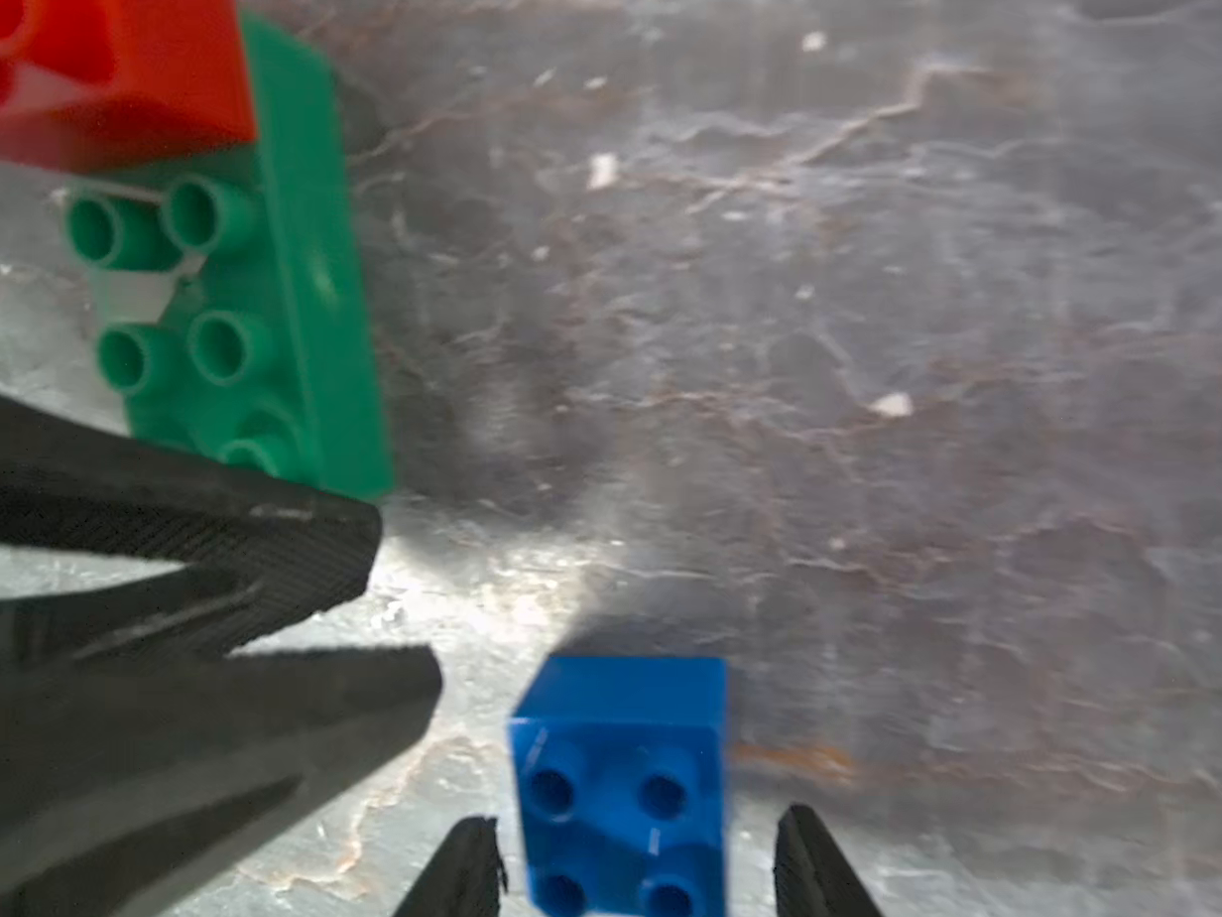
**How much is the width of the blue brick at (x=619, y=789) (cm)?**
That'd be about 3.0 centimetres.

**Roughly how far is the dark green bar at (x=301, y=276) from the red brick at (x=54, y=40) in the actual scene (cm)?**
That's roughly 3.2 centimetres.

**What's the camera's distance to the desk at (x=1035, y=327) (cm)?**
That's 9.2 centimetres.

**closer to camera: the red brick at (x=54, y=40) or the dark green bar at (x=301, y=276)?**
It's the red brick.

